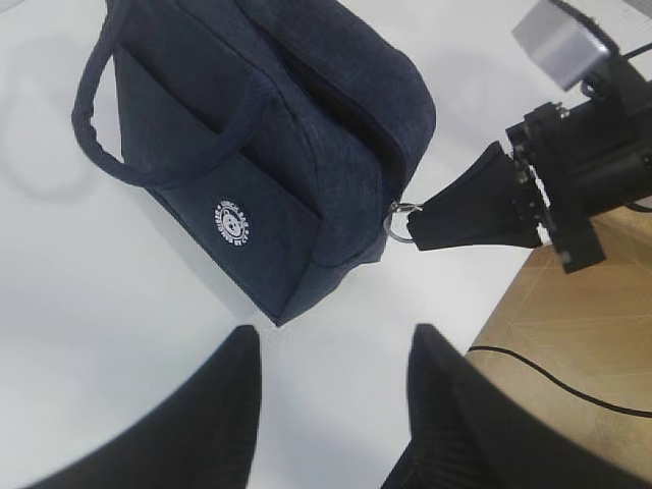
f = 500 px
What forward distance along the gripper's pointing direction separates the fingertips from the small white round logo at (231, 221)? 19.0 cm along the approach axis.
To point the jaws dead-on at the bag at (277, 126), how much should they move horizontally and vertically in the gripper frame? Aligning the claw with the bag at (277, 126) in the gripper's frame takes 2.7 cm to the left and 3.5 cm up.
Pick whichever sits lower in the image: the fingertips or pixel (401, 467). Pixel (401, 467) is lower in the image.
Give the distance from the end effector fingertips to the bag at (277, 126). The fingertips are 14.6 cm from the bag at (277, 126).
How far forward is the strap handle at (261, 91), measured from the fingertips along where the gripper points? It's 14.0 cm.
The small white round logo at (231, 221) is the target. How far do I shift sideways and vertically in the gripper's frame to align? Aligning the claw with the small white round logo at (231, 221) in the gripper frame takes 6.2 cm to the left and 3.1 cm down.
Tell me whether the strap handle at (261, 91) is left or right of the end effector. Left.
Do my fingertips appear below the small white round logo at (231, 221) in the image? Yes.
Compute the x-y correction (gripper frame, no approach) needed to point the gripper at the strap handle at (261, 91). To center the strap handle at (261, 91) on the tool axis, the gripper moves 3.4 cm to the left and 5.2 cm up.
